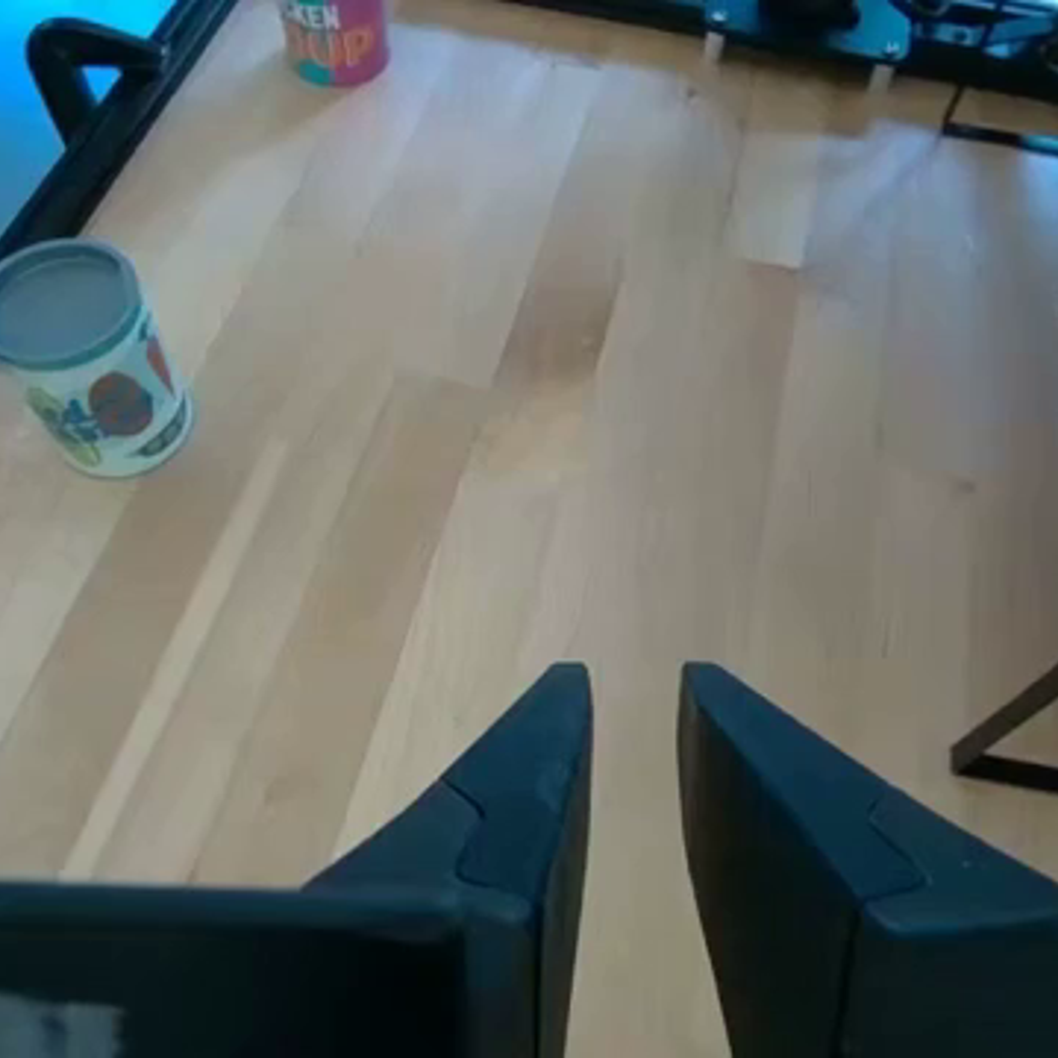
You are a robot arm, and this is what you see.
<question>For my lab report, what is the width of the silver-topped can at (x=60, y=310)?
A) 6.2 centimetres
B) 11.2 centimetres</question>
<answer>A</answer>
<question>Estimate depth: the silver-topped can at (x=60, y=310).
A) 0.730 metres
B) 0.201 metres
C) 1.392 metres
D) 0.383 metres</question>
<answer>D</answer>
